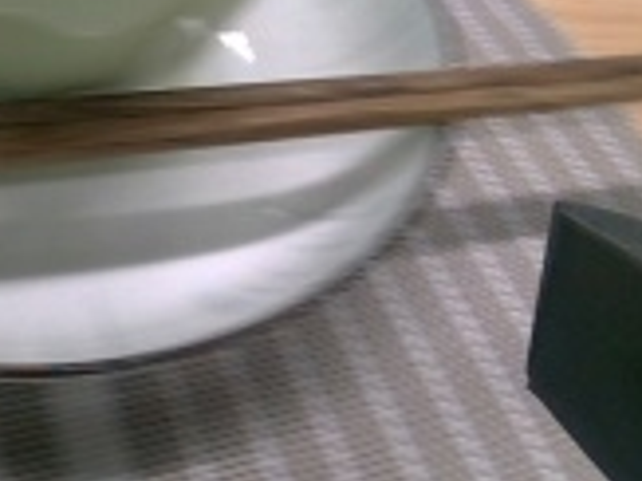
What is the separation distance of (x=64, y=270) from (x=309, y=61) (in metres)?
0.083

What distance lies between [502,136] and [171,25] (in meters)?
0.106

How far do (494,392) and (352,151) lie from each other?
5.6cm

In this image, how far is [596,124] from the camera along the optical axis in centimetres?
23.8

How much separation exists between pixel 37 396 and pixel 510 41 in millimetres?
166

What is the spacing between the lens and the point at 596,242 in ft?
0.318

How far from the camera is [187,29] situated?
0.497 ft

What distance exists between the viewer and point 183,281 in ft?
0.542

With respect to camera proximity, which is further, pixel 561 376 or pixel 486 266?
pixel 486 266

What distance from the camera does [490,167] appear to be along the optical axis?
21.9cm

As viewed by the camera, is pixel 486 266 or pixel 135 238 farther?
pixel 486 266

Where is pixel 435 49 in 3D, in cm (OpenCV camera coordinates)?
(2.3, -4.1, 19.0)

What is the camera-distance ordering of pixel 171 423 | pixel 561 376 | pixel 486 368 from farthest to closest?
pixel 486 368
pixel 171 423
pixel 561 376

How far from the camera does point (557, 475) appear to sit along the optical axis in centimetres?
17.3

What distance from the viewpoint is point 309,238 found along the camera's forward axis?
17.0 cm

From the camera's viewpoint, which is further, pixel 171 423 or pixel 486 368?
pixel 486 368

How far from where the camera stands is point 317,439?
6.41 inches

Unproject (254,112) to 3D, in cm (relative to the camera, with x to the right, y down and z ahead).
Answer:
(-1.3, -2.4, 16.1)

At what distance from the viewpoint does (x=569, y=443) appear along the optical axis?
178 mm

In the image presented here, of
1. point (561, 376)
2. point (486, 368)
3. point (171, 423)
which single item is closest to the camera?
point (561, 376)

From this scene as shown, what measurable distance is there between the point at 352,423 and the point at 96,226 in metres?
0.063

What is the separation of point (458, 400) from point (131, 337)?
67 millimetres

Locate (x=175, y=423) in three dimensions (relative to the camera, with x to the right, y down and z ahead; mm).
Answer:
(-27, 34, 156)
